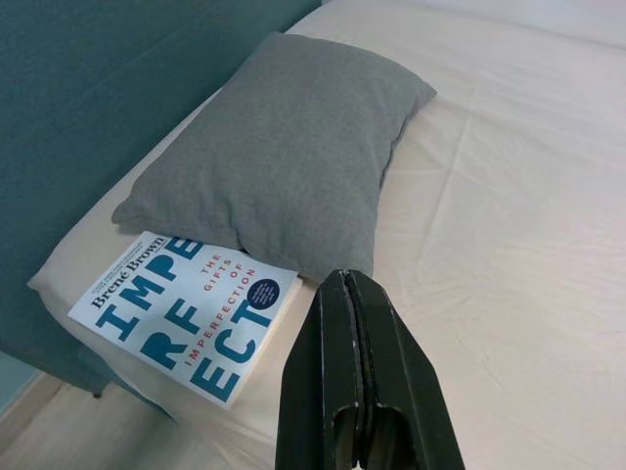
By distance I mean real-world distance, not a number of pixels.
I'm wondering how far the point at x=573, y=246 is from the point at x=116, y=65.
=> about 57.4 cm
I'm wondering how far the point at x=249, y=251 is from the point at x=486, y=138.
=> about 37.5 cm
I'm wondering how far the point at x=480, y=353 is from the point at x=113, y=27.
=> about 53.0 cm
